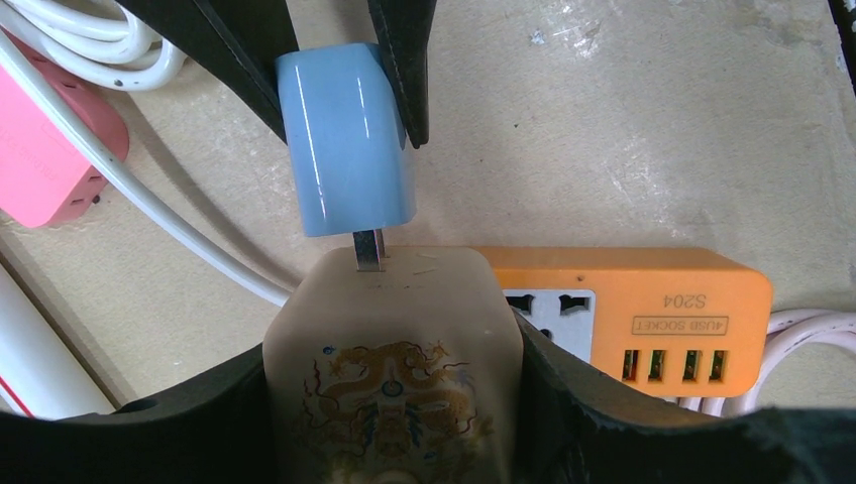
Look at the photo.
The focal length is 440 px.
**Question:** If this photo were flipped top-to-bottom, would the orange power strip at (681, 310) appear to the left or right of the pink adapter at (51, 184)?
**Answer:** Right

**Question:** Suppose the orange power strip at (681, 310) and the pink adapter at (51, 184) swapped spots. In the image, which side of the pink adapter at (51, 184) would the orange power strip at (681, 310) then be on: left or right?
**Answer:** Left

